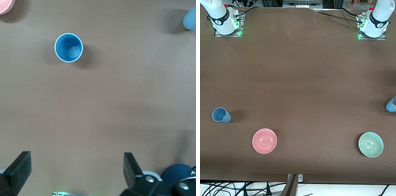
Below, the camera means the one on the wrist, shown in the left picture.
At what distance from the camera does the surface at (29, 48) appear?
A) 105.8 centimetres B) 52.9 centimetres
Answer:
B
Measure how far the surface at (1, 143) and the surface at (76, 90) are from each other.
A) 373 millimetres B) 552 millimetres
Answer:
A
